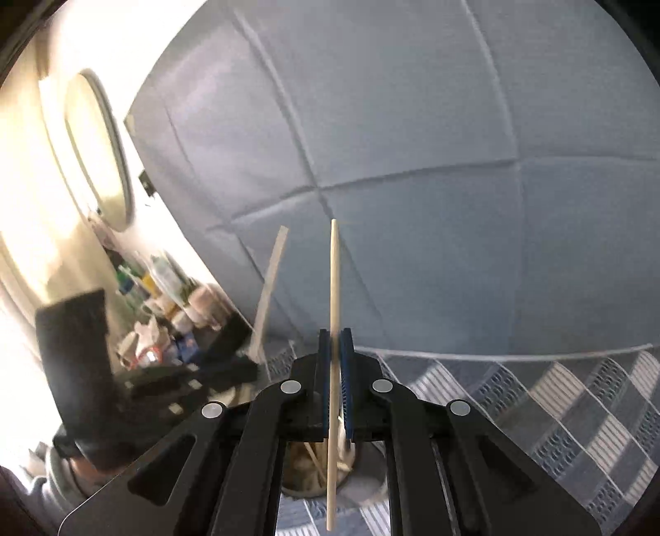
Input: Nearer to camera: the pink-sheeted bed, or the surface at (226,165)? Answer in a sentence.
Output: I'd need a view that shows the pink-sheeted bed, and this one doesn't.
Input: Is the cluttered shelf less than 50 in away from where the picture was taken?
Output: Yes.
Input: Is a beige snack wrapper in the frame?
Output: No.
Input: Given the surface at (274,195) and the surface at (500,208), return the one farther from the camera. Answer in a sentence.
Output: Comparing the surface at (500,208) and the surface at (274,195), the more distant object is the surface at (274,195).
